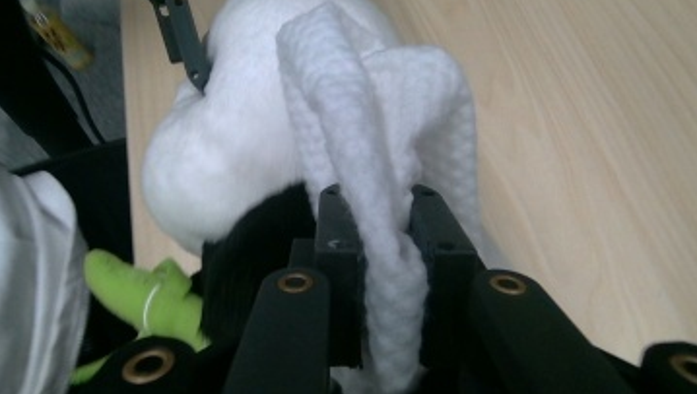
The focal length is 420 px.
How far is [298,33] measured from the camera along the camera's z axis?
0.310ft

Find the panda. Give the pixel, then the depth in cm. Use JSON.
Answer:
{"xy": [214, 156], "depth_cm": 14.3}

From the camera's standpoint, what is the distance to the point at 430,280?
0.077 metres

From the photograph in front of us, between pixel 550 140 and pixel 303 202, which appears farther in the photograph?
pixel 550 140

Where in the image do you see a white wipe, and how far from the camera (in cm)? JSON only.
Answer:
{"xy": [389, 175], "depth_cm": 8.9}

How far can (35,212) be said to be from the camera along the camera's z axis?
32.3 centimetres

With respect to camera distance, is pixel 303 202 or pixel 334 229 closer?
pixel 334 229

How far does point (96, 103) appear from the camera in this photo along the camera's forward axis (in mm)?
1078

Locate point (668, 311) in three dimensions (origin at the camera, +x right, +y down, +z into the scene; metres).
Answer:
(0.166, 0.059, 0.225)

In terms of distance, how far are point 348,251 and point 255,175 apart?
0.078 metres

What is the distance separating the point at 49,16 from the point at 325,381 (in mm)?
1265

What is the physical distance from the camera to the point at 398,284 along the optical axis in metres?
0.077

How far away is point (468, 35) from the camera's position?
0.971 ft

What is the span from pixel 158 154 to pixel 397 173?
0.321 ft

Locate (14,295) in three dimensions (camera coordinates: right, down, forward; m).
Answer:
(-0.220, 0.065, 0.270)

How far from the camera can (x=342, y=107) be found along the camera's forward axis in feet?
0.279

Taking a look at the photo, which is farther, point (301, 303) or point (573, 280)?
point (573, 280)

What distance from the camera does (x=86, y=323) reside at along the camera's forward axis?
0.307 m

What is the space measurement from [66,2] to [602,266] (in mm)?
1530
